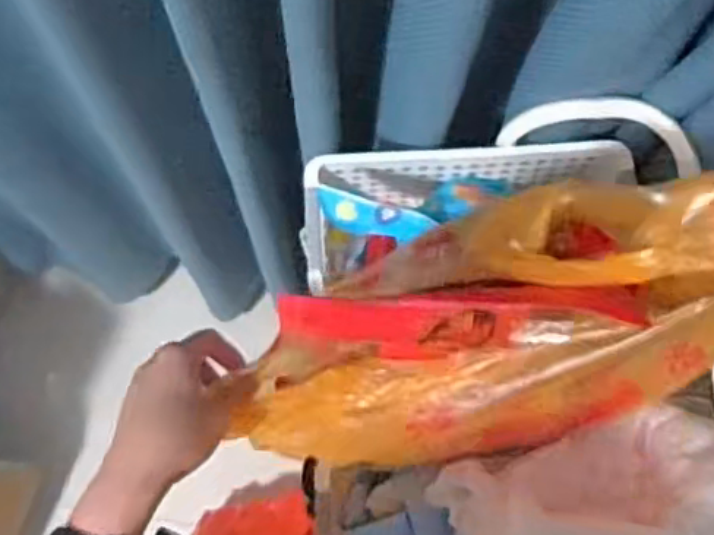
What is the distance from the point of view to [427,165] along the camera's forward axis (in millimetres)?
745

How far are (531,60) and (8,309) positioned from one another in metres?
0.982

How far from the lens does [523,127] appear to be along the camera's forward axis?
710 millimetres

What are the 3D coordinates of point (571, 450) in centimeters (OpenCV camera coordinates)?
(15.9, 13.6, 62.4)

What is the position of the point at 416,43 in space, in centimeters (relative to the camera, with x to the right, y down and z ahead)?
(4.5, -17.0, 64.2)

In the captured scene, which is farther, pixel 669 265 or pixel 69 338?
pixel 69 338

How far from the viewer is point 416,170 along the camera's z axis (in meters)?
0.748

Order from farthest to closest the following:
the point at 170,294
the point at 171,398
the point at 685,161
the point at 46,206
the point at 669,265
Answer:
the point at 170,294 → the point at 46,206 → the point at 685,161 → the point at 171,398 → the point at 669,265

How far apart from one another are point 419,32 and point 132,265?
895mm

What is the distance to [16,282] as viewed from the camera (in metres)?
1.335

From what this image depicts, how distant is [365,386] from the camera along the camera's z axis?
18.80 inches

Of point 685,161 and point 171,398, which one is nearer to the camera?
point 171,398

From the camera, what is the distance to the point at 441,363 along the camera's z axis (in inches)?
18.47

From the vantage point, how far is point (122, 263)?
1395 mm

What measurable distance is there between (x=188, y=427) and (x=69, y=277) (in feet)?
3.147

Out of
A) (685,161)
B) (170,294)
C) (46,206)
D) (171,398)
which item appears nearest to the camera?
(171,398)

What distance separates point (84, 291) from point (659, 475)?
1062mm

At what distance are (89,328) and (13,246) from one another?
0.194 m

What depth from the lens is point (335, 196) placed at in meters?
0.659

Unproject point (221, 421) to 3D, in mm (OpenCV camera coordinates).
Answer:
(-80, 92, 512)

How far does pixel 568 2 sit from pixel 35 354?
3.545 ft

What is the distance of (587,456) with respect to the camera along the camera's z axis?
24.38 inches

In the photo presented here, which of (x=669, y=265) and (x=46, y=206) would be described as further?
(x=46, y=206)
